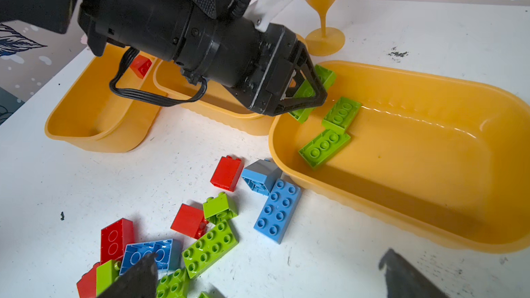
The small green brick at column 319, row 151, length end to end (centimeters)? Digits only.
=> 5.6
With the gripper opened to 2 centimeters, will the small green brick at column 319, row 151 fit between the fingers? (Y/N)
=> N.
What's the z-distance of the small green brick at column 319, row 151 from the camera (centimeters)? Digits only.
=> 29.8
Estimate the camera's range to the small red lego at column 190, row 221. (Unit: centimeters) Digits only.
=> 29.0
